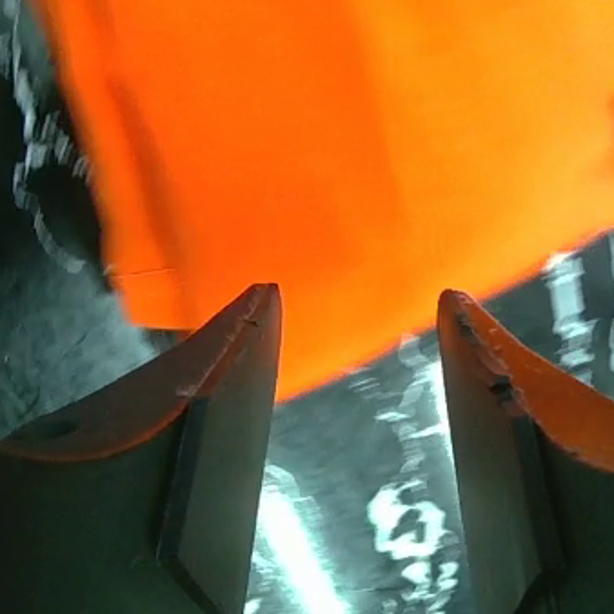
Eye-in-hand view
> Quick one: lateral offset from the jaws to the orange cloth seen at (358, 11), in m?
In the left-right direction, the orange cloth is displaced from the claw by 0.001 m to the left.
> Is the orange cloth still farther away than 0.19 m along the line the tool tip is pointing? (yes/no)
no
